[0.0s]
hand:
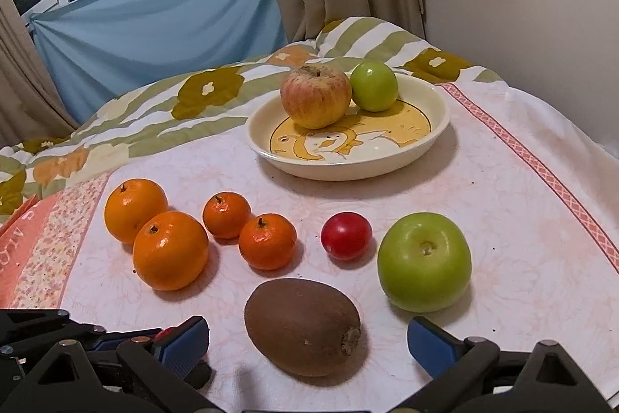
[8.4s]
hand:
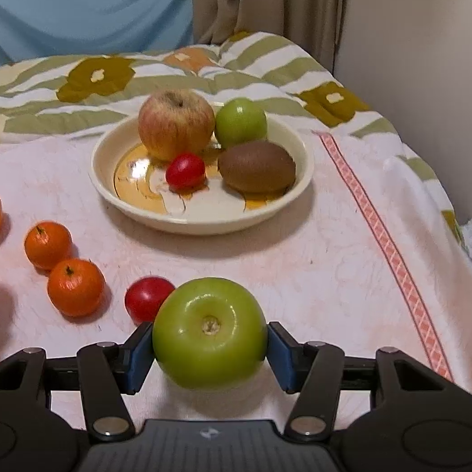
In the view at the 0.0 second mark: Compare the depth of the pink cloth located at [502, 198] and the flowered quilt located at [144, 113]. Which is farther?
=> The flowered quilt.
